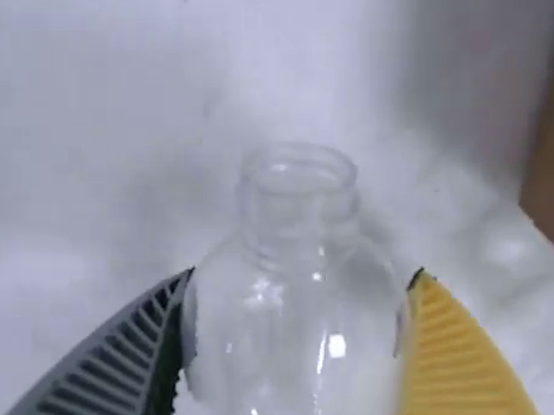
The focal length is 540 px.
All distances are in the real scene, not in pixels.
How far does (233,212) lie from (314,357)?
0.120 ft

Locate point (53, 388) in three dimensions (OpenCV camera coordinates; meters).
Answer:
(-0.037, 0.030, 0.088)

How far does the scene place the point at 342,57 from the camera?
0.367 ft

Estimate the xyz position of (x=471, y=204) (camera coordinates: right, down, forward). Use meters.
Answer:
(0.044, -0.001, 0.127)

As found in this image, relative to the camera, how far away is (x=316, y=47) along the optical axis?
11.1 centimetres

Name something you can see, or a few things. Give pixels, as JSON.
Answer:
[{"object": "clear bottle", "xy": [291, 323]}]

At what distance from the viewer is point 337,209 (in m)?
0.12

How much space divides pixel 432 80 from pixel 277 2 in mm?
36

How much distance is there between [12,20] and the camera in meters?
0.10

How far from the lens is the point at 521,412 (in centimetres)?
9.1

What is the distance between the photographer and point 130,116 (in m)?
0.11

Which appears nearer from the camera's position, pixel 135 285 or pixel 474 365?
pixel 474 365

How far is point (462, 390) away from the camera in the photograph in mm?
96

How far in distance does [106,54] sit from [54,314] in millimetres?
67

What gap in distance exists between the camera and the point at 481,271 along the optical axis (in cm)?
13.5

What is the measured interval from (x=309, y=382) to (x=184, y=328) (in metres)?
0.03
